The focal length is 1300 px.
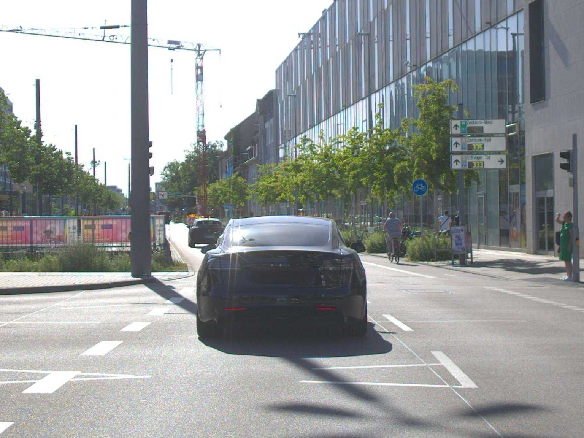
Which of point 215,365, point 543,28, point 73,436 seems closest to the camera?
point 73,436

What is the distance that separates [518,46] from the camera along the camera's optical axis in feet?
168

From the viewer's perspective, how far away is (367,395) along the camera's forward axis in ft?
34.3

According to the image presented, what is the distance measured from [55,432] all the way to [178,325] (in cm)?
867

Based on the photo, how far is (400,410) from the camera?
31.5 feet

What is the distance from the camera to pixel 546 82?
155ft

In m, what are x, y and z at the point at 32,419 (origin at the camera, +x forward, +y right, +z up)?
(9.26, -1.85, -1.42)

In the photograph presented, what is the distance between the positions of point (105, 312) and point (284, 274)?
652 cm

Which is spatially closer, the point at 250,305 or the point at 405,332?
the point at 250,305

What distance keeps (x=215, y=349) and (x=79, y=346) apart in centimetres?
153

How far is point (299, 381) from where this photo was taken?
11347 millimetres

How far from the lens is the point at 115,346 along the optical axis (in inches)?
564

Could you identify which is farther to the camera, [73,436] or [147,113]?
[147,113]

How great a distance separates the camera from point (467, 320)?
1846cm

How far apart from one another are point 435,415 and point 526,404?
0.88 metres

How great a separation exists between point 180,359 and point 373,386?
9.11ft

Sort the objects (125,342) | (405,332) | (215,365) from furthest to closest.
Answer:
1. (405,332)
2. (125,342)
3. (215,365)

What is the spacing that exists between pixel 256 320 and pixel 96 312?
20.5ft

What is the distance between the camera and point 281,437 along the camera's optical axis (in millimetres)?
8560

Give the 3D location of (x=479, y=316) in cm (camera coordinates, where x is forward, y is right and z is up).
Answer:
(1914, 275, -142)

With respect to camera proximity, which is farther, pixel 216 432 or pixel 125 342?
pixel 125 342

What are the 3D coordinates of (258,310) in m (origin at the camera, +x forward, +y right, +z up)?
(13.98, -0.36, -0.97)

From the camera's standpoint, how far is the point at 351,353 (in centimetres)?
1361
